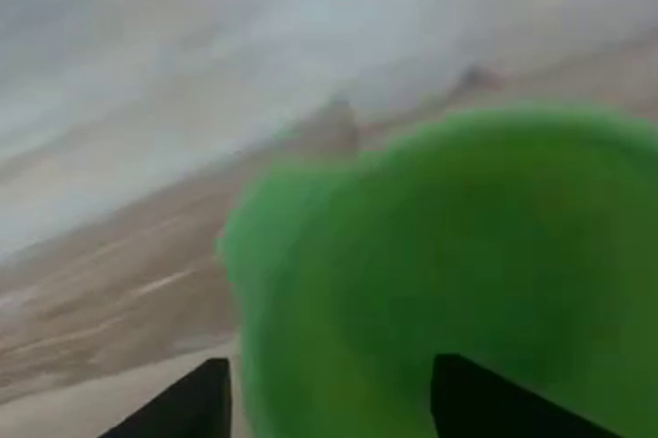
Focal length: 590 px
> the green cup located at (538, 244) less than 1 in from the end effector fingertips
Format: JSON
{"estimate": false}
